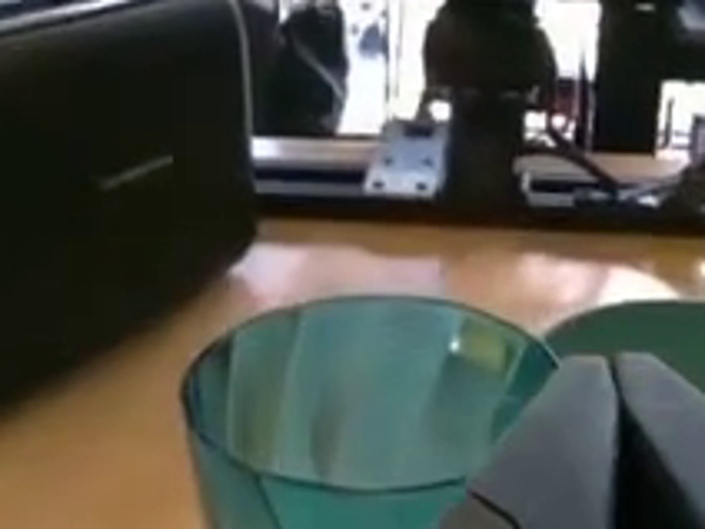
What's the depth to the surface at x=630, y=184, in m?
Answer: 0.77 m
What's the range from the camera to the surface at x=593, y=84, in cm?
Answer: 112 cm
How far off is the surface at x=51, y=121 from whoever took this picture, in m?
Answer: 0.52 m
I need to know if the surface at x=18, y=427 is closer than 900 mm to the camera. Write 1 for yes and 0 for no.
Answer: 1
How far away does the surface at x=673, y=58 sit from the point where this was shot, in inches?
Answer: 43 in
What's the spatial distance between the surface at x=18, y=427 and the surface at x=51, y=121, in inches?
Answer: 6 in
